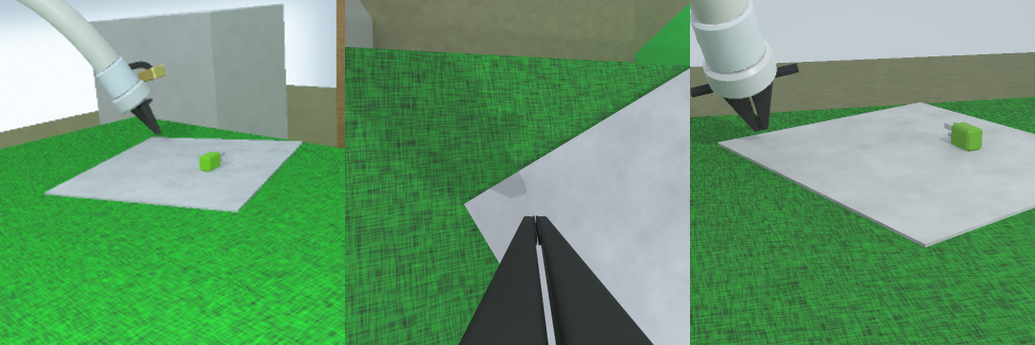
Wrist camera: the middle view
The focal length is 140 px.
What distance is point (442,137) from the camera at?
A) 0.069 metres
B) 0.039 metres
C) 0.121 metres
C) 0.121 metres
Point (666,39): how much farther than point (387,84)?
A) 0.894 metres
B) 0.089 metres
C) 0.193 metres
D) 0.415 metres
A) 0.894 metres
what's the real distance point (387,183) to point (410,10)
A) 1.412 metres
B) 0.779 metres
A) 1.412 metres
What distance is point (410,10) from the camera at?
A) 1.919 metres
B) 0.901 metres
B) 0.901 metres
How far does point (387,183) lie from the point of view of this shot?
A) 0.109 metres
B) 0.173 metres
A) 0.109 metres
